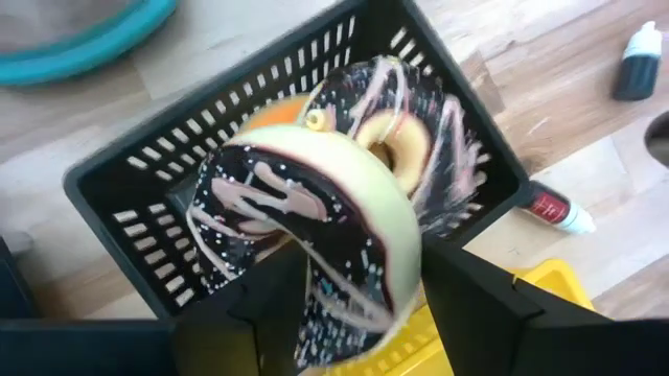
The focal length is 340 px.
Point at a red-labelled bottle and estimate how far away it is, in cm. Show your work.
Location: (549, 207)
Endpoints: (550, 225), (565, 196)
Size in pixels = √((565 − 550)² + (225 − 196)²) = 33 px
Physical size ≈ 1.9 cm
Depth = focal length × physical size ÷ size in pixels = 340 × 1.9 ÷ 33 = 19.6 cm
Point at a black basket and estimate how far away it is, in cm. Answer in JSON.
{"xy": [137, 188], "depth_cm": 15.3}
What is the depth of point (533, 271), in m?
0.145
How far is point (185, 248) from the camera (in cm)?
16.6
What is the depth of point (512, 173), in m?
0.151
